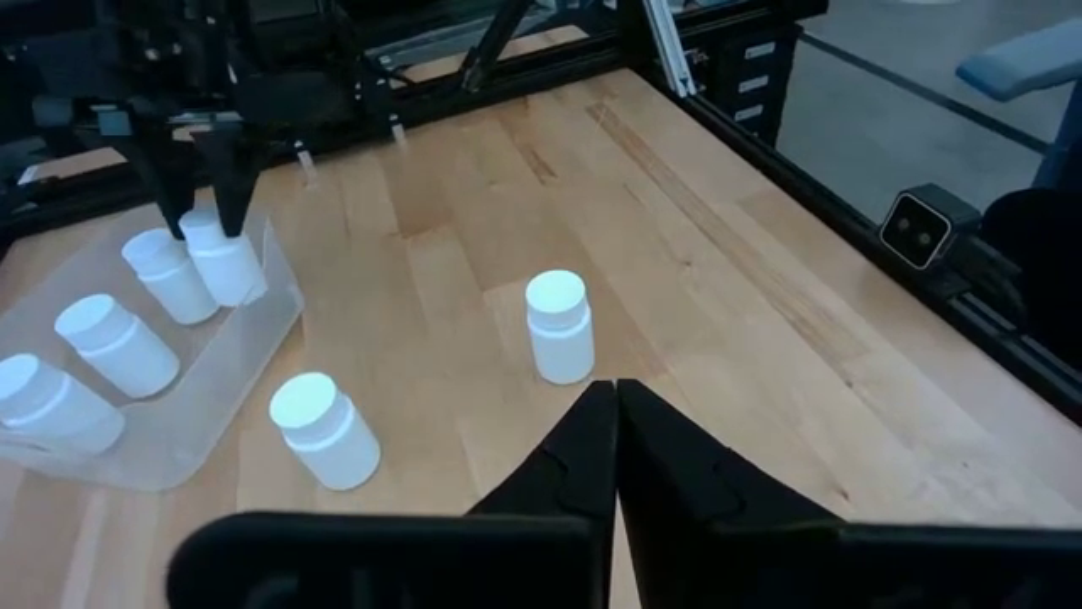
The round white cap at [558, 305] appears at a camera distance of 32 centimetres.
In reality, the round white cap at [558, 305] is 4 centimetres wide.
